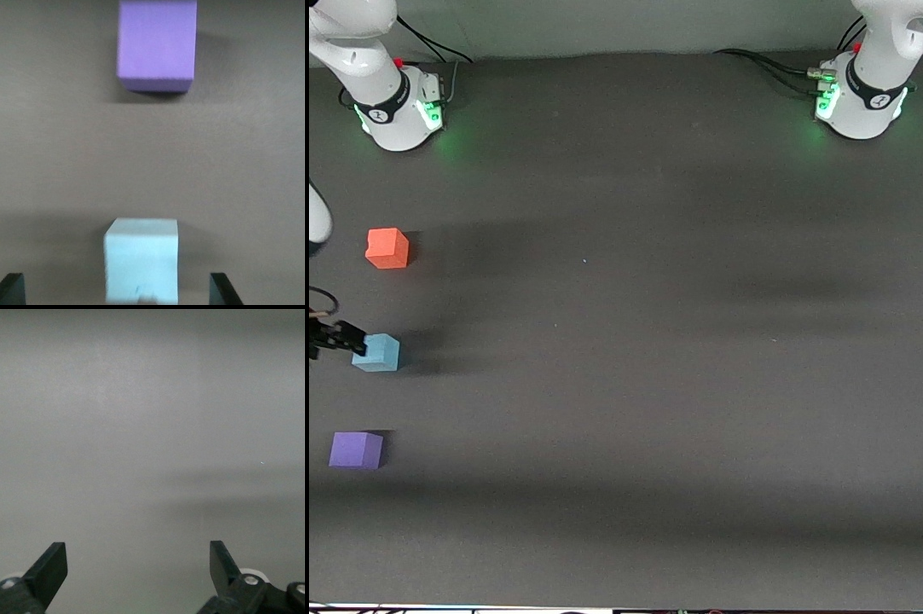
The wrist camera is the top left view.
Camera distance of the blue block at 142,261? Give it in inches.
9.7 inches
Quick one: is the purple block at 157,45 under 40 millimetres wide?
no
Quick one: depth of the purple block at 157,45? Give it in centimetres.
24.9 centimetres
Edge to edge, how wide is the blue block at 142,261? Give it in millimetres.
58 millimetres
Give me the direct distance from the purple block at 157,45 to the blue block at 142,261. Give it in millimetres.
171 millimetres
